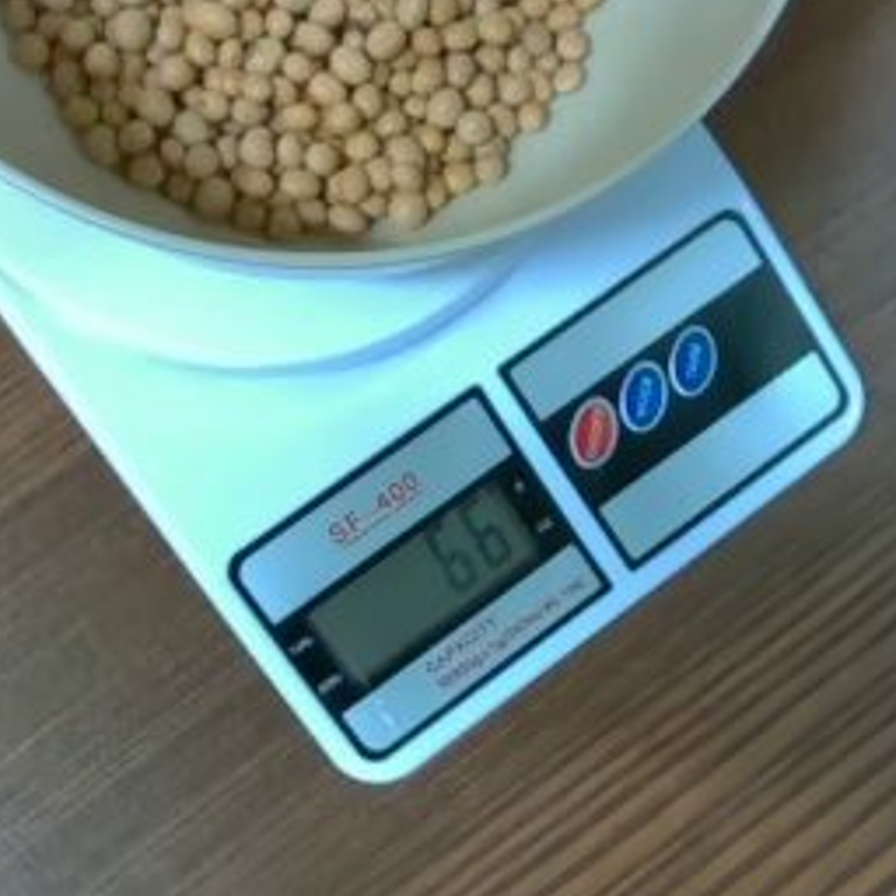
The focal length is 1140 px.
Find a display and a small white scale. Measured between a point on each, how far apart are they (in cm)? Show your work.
Display: at (470, 547), depth ≈ 25.1 cm
Small white scale: at (533, 411), depth ≈ 25.2 cm
Offset in the image plane ≈ 3.3 cm
Depth offset = 25.2 − 25.1 = 0.1 cm
Total distance = √(offset in the image plane² + depth offset²) = √(3.3² + 0.1²) = 3.3 cm
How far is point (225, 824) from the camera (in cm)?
26.0
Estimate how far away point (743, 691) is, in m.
0.28
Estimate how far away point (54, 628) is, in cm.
25.5
